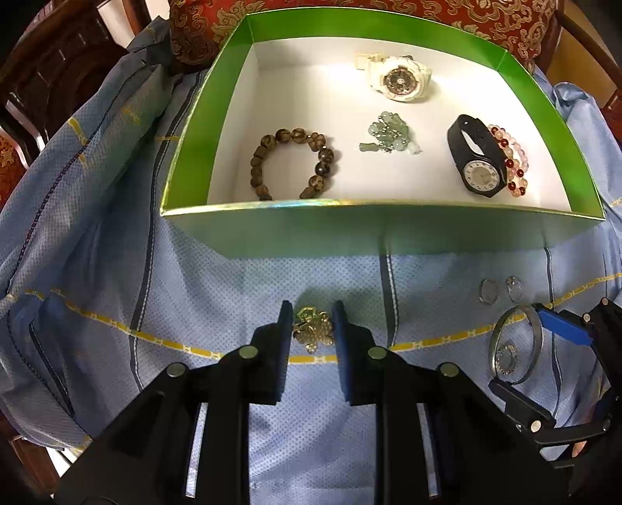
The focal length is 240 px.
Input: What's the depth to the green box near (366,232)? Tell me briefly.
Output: The green box near (366,232) sits about 9.8 cm away.
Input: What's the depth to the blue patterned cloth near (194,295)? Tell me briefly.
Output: The blue patterned cloth near (194,295) sits about 13.3 cm away.
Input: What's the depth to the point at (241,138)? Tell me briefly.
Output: The point at (241,138) sits about 15.8 cm away.
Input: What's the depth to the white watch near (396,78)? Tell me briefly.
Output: The white watch near (396,78) sits about 15.6 cm away.
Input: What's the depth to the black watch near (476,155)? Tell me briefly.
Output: The black watch near (476,155) sits about 12.3 cm away.
